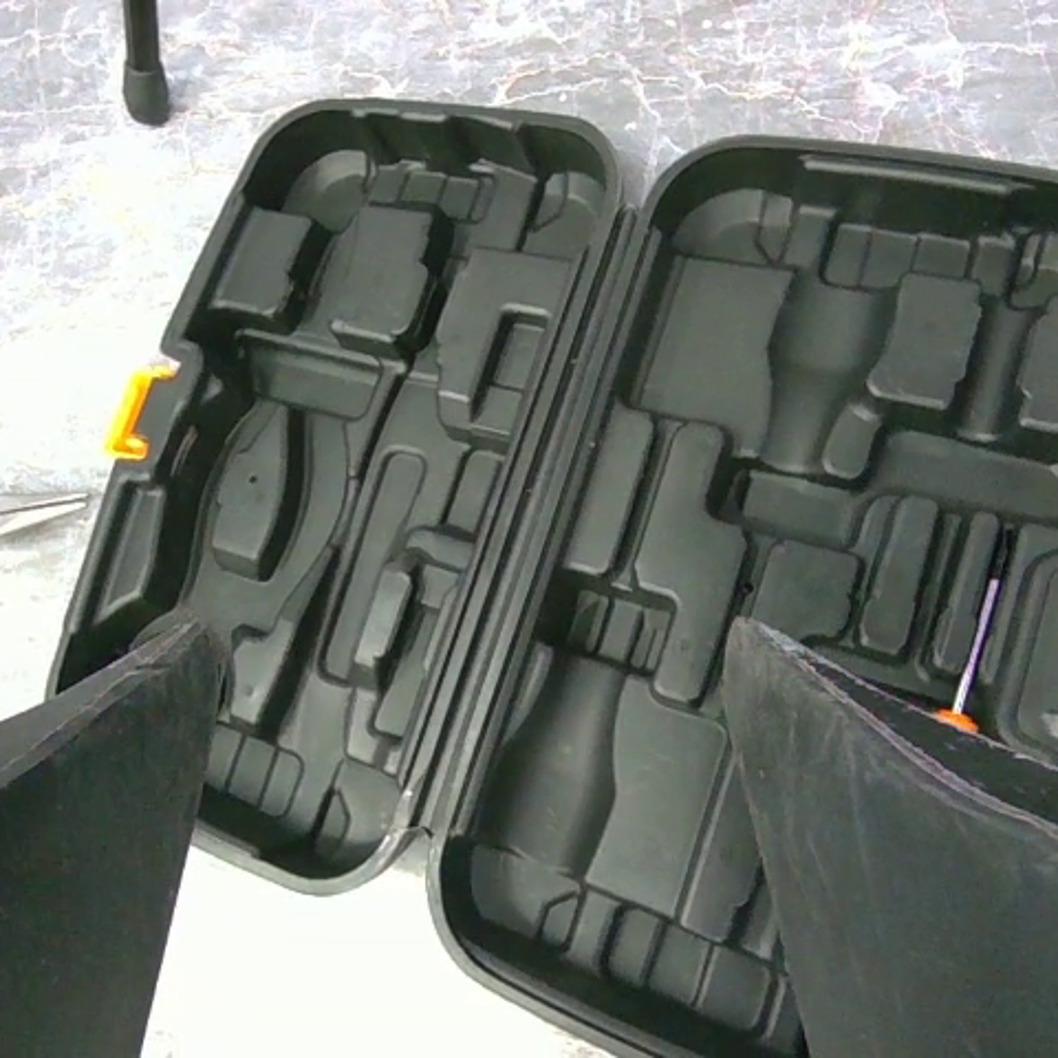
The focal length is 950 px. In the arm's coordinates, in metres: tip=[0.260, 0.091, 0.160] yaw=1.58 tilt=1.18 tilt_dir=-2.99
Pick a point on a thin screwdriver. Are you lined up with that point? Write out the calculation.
Thin screwdriver: pixel (986, 616)
Spot straight below the gripper: (629, 714)
Offset right in the picture ≈ 0.094 m
Offset up in the picture ≈ 0.021 m
Picture right, in the arm's axes = (cos(yaw), sin(yaw)) = (cos(1.58), sin(1.58)) = (-0.009, 1.000)
Picture up, in the arm's axes = (-sin(yaw), cos(yaw)) = (-1.000, -0.009)
Move = offset right * picture right + offset up * picture up = 0.094 * (-0.009, 1.000) + 0.021 * (-1.000, -0.009) = (-0.022, 0.094) m
New position = tip + move = (0.260, 0.091) + (-0.022, 0.094) = (0.238, 0.185) m
Distance to move = sqrt((-0.022)^2 + 0.094^2) = 0.097 m
Lined up (within 0.02 m)? 0.097 >= 0.02, so no
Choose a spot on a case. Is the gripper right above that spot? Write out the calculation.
Case: pixel (556, 424)
Spot straight below the gripper: (629, 714)
Offset right in the picture ≈ -0.015 m
Offset up in the picture ≈ 0.085 m
Picture right, in the arm's axes = (cos(yaw), sin(yaw)) = (cos(1.58), sin(1.58)) = (-0.009, 1.000)
Picture up, in the arm's axes = (-sin(yaw), cos(yaw)) = (-1.000, -0.009)
Move = offset right * picture right + offset up * picture up = -0.015 * (-0.009, 1.000) + 0.085 * (-1.000, -0.009) = (-0.085, -0.016) m
New position = tip + move = (0.260, 0.091) + (-0.085, -0.016) = (0.175, 0.075) m
Distance to move = sqrt((-0.085)^2 + (-0.016)^2) = 0.086 m
Lined up (within 0.02 m)? 0.086 >= 0.02, so no
